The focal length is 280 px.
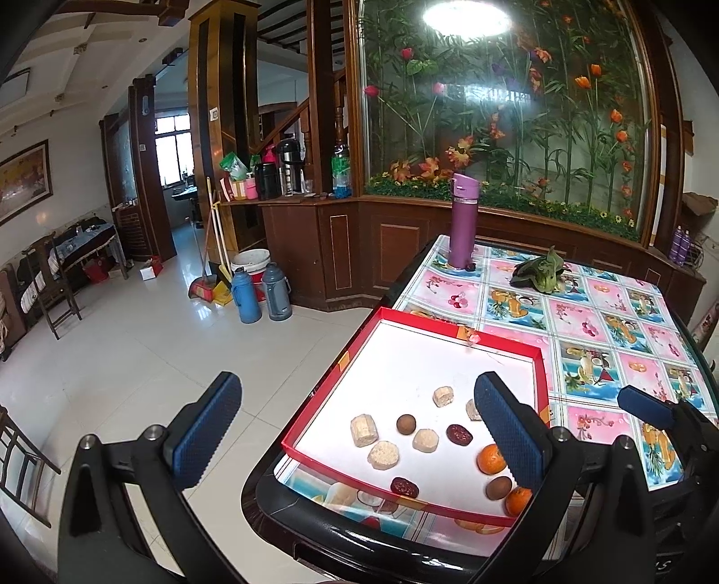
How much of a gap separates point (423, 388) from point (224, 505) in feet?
3.111

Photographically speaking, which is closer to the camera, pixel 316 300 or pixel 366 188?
pixel 366 188

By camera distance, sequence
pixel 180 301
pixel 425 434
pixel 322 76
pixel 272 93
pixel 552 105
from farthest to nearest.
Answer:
1. pixel 272 93
2. pixel 180 301
3. pixel 322 76
4. pixel 552 105
5. pixel 425 434

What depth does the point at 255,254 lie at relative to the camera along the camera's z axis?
1808 mm

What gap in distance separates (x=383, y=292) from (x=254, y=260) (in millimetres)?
872

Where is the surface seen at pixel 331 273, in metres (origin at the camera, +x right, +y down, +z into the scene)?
(-0.150, -0.137, 1.648)

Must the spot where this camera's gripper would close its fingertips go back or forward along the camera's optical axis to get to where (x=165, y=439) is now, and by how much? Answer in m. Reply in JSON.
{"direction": "back", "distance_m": 0.072}

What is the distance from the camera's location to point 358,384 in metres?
0.316

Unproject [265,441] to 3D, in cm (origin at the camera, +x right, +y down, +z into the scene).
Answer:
(-37.0, 59.4, 97.5)

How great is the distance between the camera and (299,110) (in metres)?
1.477

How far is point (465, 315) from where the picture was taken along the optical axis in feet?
1.474

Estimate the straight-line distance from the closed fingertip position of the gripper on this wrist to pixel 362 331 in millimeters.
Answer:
233

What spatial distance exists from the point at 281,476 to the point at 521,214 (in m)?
1.419

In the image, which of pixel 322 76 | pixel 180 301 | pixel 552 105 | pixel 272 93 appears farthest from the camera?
pixel 272 93

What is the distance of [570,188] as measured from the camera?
3.368 feet

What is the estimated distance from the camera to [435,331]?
38.6cm

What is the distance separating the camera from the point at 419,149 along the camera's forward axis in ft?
4.129

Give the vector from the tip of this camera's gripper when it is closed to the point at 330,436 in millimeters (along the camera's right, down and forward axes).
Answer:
(-26, 108, 124)

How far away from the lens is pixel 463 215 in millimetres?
549

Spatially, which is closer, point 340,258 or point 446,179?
point 446,179

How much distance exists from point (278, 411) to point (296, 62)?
4.643 metres

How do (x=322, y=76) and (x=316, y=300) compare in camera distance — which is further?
(x=316, y=300)

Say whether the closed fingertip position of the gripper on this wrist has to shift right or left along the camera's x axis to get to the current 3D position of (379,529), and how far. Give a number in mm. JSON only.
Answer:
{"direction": "right", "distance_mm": 20}

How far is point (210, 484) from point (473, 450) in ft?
3.412

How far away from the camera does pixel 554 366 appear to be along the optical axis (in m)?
0.324

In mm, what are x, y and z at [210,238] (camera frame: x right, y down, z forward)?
(-1131, -444, 1893)

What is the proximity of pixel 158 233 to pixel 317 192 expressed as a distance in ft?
7.936
